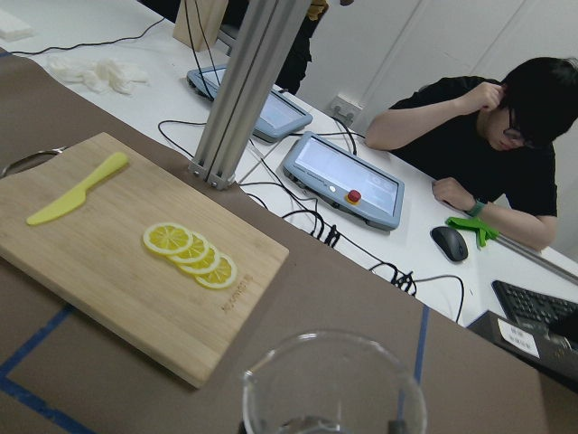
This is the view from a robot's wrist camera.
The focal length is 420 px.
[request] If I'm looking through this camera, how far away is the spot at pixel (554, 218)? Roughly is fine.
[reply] approximately 1.18 meters
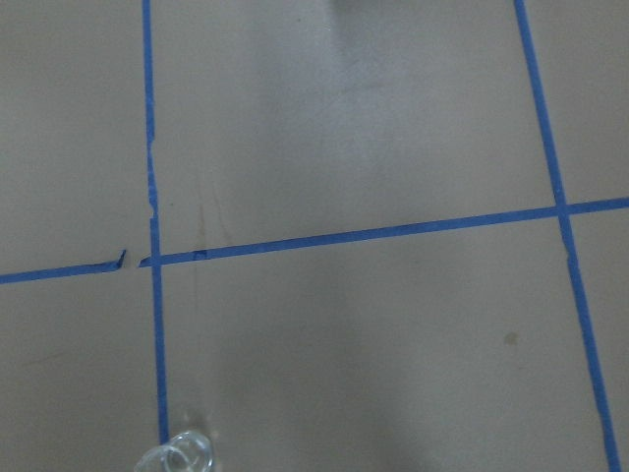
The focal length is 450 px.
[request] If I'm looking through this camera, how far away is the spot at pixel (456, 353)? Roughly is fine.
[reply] approximately 0.42 meters
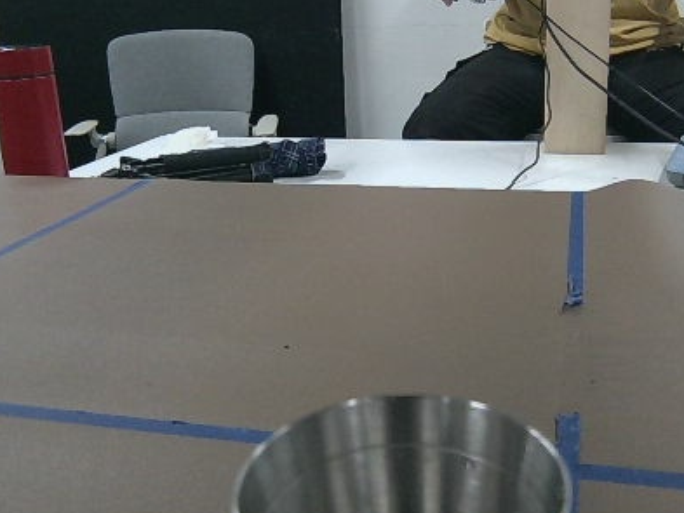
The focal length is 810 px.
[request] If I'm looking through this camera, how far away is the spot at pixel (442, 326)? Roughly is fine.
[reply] approximately 0.44 meters
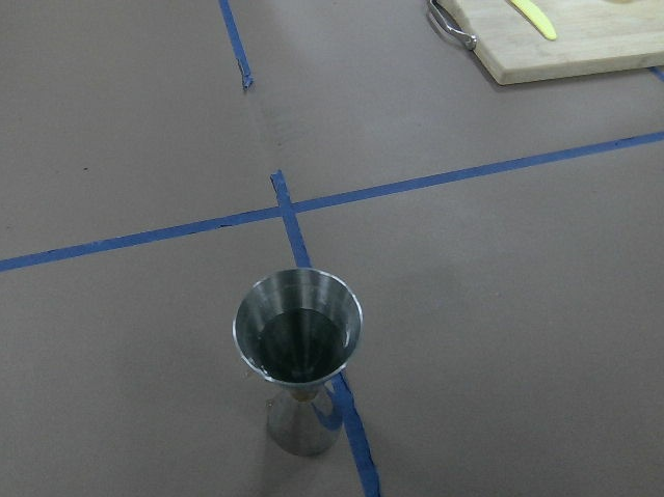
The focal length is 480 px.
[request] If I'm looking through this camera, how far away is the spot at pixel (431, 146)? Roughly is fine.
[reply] approximately 0.41 meters
